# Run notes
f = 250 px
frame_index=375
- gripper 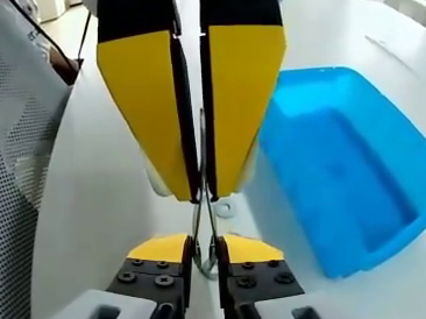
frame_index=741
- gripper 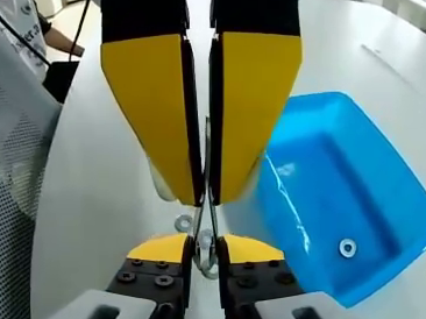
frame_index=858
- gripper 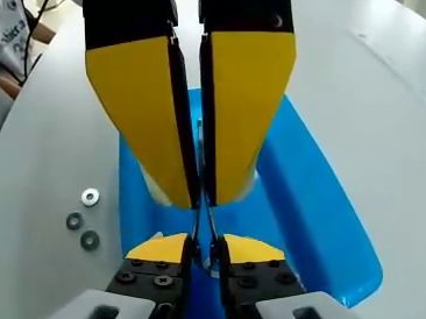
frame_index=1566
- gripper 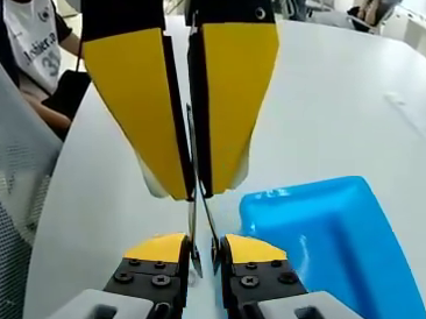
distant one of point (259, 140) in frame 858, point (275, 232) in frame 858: point (275, 232) in frame 858
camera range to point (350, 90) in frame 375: 21.6 centimetres
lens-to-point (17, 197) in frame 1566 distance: 20.3 centimetres
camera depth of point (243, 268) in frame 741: 8.2 centimetres
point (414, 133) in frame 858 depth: 21.9 centimetres
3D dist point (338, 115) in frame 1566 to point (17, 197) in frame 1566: 44.6 centimetres
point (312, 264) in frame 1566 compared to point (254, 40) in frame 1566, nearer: point (254, 40) in frame 1566
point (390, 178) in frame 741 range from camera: 17.2 centimetres
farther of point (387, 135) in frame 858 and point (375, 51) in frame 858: point (375, 51) in frame 858
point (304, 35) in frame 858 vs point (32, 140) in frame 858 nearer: point (32, 140) in frame 858
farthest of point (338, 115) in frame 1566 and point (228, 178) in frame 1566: point (338, 115) in frame 1566
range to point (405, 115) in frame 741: 27.8 centimetres
